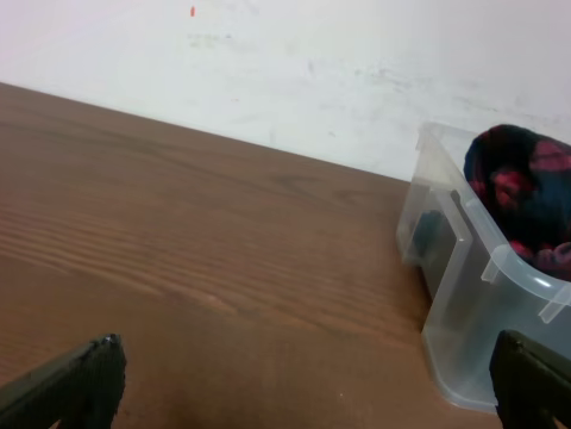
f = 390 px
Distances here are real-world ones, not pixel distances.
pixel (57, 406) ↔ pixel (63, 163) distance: 0.448 metres
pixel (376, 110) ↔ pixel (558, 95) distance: 0.257 metres
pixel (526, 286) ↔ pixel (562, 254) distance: 0.051 metres
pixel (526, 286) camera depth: 0.204 metres
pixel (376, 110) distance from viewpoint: 0.575 metres
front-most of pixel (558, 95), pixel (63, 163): pixel (63, 163)
